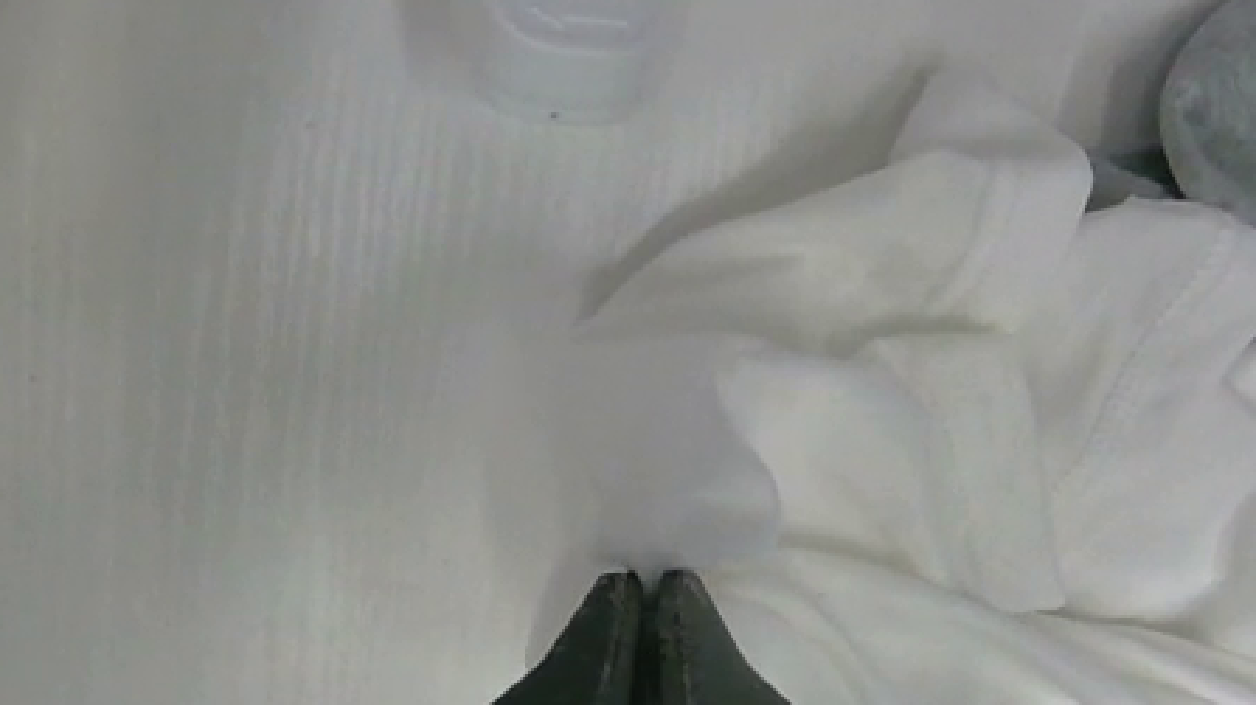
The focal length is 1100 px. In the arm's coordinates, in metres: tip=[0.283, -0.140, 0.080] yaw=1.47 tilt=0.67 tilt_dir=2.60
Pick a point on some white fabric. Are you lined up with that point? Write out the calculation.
White fabric: at (1080, 543)
Where the gripper would land if lowered vertically: (540, 472)
Offset right in the image ≈ 0.108 m
Offset up in the image ≈ -0.020 m
Image right, in the arm's axes = (cos(yaw), sin(yaw)) = (cos(1.47), sin(1.47)) = (0.101, 0.995)
Image up, in the arm's axes = (-sin(yaw), cos(yaw)) = (-0.995, 0.101)
Move = offset right × image right + offset up × image up = 0.108 × (0.101, 0.995) + (-0.020) × (-0.995, 0.101) = (0.031, 0.105) m
Goal = tip + move = (0.283, -0.140) + (0.031, 0.105) = (0.314, -0.035) m
Length of the move = √(0.031² + 0.105²) = 0.109 m
Lined up (within 0.02 m)? 0.109 ≥ 0.02, so no
